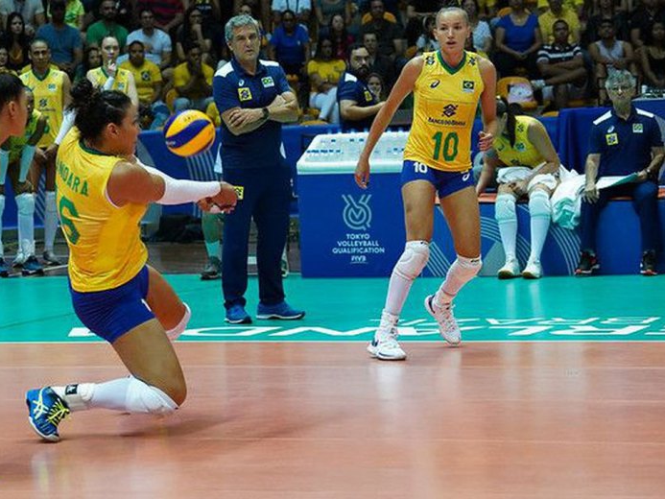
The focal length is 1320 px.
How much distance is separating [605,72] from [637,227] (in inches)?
168

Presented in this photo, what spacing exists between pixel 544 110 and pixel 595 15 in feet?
5.14

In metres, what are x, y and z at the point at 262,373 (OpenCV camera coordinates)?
(-0.37, 0.65, 6.93)

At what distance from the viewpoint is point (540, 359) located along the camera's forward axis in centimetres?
712

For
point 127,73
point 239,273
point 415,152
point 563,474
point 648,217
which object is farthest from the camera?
point 127,73

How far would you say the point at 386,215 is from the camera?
11638mm

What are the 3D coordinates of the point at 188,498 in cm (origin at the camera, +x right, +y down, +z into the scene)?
(-48, 83, 439)

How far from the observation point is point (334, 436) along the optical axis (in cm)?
534

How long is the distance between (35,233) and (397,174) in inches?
238

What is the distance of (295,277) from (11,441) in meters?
6.56

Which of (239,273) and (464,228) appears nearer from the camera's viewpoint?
(464,228)

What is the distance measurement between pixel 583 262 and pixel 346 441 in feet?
20.6

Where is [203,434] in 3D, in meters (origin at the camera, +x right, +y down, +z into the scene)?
(-0.53, 0.76, 5.46)

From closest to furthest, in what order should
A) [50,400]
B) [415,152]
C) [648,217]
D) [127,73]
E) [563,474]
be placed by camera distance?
[563,474] < [50,400] < [415,152] < [648,217] < [127,73]

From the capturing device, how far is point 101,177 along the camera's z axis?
5.47 meters

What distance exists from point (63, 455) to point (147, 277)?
106cm

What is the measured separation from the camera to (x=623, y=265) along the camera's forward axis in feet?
36.8

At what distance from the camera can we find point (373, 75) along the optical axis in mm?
13529

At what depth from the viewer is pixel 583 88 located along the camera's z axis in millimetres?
14860

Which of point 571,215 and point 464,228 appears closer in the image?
point 464,228

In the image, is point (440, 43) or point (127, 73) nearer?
point (440, 43)

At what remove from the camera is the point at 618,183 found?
11.2m

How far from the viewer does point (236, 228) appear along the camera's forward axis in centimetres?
903
